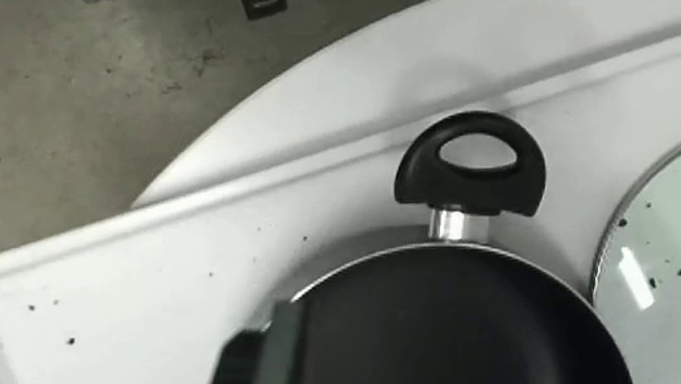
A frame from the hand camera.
how far past point (x=451, y=215) is point (x=28, y=224), depth-wise
Use m. Just the number.
Answer: 0.840
From this vantage point, how far off is point (x=436, y=103), in m? Just the number.
Answer: 0.635
Which has more distance from the camera: point (x=328, y=119) or point (x=57, y=132)?
Answer: point (x=57, y=132)
